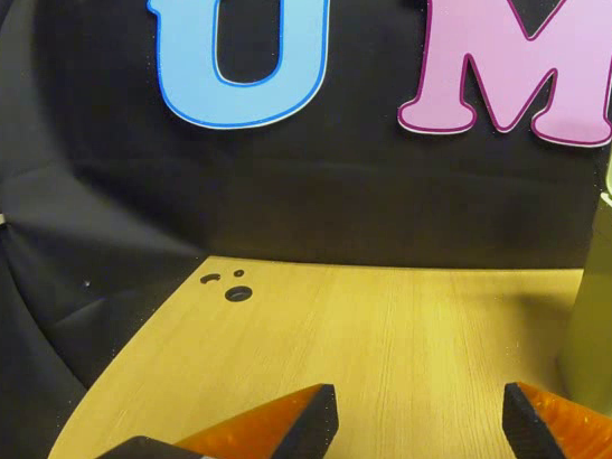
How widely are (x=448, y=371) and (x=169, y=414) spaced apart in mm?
389

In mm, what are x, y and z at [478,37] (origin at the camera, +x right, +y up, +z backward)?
(213, 306, -385)

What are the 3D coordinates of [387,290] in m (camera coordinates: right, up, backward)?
(0.144, -0.126, -0.625)

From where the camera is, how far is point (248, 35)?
18.25 inches

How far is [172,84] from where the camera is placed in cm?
52.8

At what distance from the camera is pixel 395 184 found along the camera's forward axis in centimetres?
54.5

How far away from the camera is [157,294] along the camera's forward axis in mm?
781

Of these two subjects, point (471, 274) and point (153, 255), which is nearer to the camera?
point (471, 274)

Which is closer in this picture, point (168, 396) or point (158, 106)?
point (168, 396)

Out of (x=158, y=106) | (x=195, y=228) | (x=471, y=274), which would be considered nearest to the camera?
(x=158, y=106)

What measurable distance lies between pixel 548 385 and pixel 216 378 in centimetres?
45.8

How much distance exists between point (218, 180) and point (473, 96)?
0.444m

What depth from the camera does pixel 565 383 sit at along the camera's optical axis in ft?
1.121

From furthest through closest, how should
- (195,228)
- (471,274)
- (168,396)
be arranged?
(195,228), (471,274), (168,396)

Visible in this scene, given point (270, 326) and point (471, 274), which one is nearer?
point (270, 326)

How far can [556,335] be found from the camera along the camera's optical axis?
43.4 cm

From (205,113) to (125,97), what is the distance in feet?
0.614

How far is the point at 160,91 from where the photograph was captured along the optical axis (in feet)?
1.783

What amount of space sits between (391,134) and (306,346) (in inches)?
14.88

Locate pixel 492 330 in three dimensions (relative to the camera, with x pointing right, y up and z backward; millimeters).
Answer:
(281, -183, -479)

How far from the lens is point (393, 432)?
345 millimetres

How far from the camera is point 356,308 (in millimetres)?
588

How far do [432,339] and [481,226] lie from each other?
233mm
